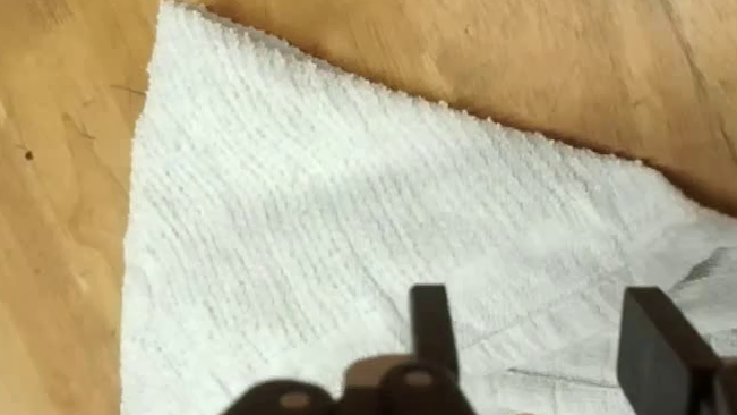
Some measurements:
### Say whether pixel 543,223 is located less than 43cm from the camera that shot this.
yes

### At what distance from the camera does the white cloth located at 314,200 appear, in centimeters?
30.8

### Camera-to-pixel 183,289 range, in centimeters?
34.9

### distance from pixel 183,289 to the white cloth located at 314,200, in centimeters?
7.9

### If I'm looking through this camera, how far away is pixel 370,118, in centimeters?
28.9

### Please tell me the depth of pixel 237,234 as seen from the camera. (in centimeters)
32.9

